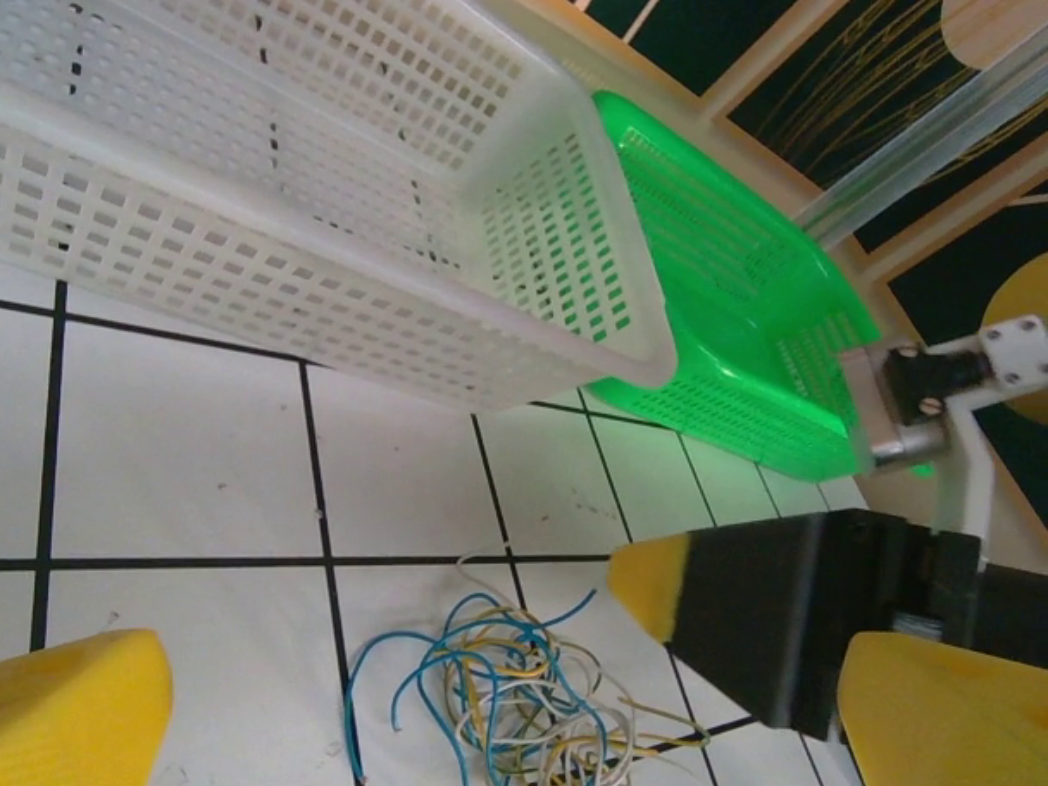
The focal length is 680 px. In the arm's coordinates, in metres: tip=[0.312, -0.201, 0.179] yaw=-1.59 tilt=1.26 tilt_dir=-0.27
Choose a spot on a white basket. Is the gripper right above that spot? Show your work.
White basket: at (368, 188)
Where the gripper would land: below the picture
Error right in the picture ≈ 0.018 m
Error up in the picture ≈ 0.342 m
Picture right, in the arm's axes = (cos(yaw), sin(yaw)) = (cos(-1.59), sin(-1.59)) = (-0.019, -1.000)
Picture up, in the arm's axes = (-sin(yaw), cos(yaw)) = (1.000, -0.019)
Move = error right · picture right + error up · picture up = 0.018 · (-0.019, -1.000) + 0.342 · (1.000, -0.019) = (0.342, -0.024) m
Goal = tip + move = (0.312, -0.201) + (0.342, -0.024) = (0.654, -0.225) m
Distance to move = √(0.342² + (-0.024)²) = 0.343 m
Lined up (within 0.02 m)? 0.343 ≥ 0.02, so no
